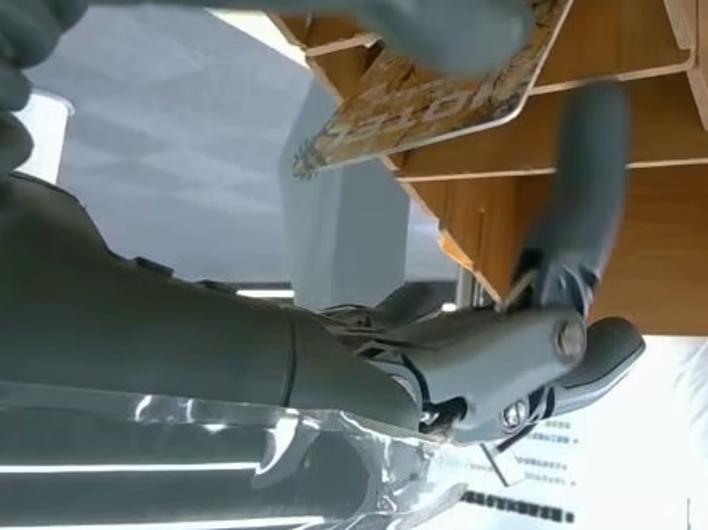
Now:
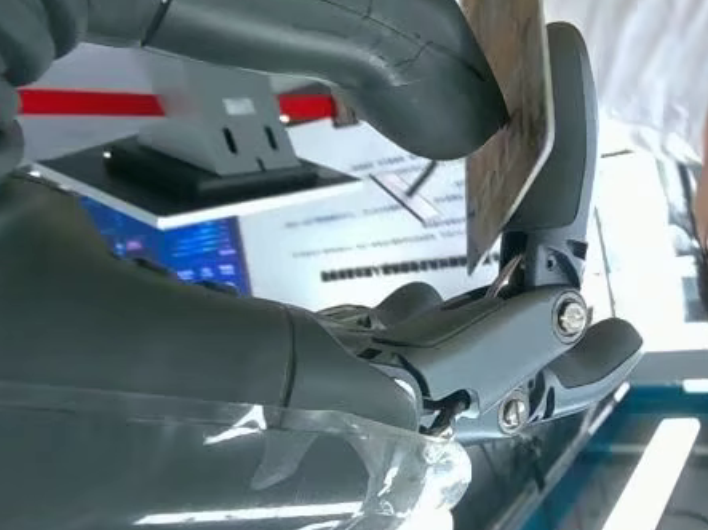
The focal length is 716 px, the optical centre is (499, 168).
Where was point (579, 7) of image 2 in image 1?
out of view
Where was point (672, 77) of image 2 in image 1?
out of view
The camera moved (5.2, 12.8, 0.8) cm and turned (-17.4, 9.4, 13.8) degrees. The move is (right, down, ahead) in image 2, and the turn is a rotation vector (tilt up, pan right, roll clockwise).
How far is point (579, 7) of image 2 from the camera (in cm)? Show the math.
In image 1: out of view, so can't triangulate
Estimated depth ≈ 79.1 cm
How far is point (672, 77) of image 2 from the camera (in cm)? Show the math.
In image 1: out of view, so can't triangulate
Estimated depth ≈ 81.7 cm
